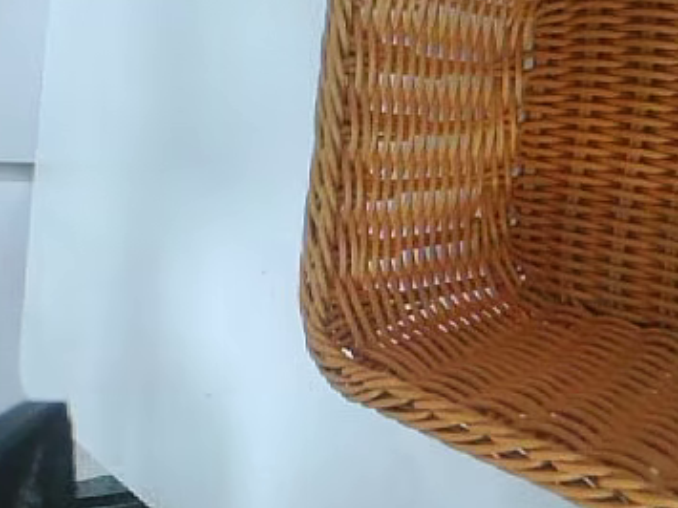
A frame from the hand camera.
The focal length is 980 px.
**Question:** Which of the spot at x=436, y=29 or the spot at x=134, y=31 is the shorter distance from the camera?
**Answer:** The spot at x=436, y=29.

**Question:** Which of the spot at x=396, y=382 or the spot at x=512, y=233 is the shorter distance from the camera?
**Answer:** The spot at x=396, y=382.

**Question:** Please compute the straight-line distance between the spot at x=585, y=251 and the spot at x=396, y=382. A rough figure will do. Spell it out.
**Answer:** Nine centimetres.

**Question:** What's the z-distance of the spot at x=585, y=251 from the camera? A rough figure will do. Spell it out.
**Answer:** Thirty-four centimetres.

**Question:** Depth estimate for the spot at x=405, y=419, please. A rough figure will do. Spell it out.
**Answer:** Thirty centimetres.

